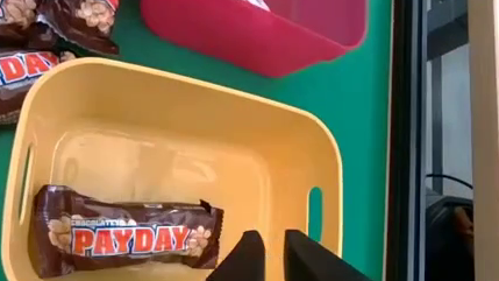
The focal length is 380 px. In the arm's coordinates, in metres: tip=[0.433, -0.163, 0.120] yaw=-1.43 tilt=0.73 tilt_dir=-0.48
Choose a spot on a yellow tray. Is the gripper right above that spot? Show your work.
Yellow tray: pixel (173, 190)
Where the gripper would land: (158, 260)
Gap right in the image ≈ 0.010 m
Gap up in the image ≈ 0.040 m
Image right, in the arm's axes = (cos(yaw), sin(yaw)) = (cos(-1.43), sin(-1.43)) = (0.140, -0.990)
Image up, in the arm's axes = (-sin(yaw), cos(yaw)) = (0.990, 0.140)
Move = gap right * image right + gap up * image up = 0.010 * (0.140, -0.990) + 0.040 * (0.990, 0.140) = (0.041, -0.004) m
Goal = tip + move = (0.433, -0.163) + (0.041, -0.004) = (0.474, -0.167) m
Distance to move = sqrt(0.041^2 + (-0.004)^2) = 0.041 m
Lined up (within 0.02 m)? 0.041 >= 0.02, so no
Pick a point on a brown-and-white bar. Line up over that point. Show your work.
Brown-and-white bar: pixel (127, 236)
Where the gripper would land: (158, 260)
Gap right in the image ≈ -0.021 m
Gap up in the image ≈ 0.010 m
Image right, in the arm's axes = (cos(yaw), sin(yaw)) = (cos(-1.43), sin(-1.43)) = (0.140, -0.990)
Image up, in the arm's axes = (-sin(yaw), cos(yaw)) = (0.990, 0.140)
Move = gap right * image right + gap up * image up = -0.021 * (0.140, -0.990) + 0.010 * (0.990, 0.140) = (0.007, 0.022) m
Goal = tip + move = (0.433, -0.163) + (0.007, 0.022) = (0.440, -0.141) m
Distance to move = sqrt(0.007^2 + 0.022^2) = 0.023 m
Already lined up (within 0.02 m)? 0.023 >= 0.02, so no
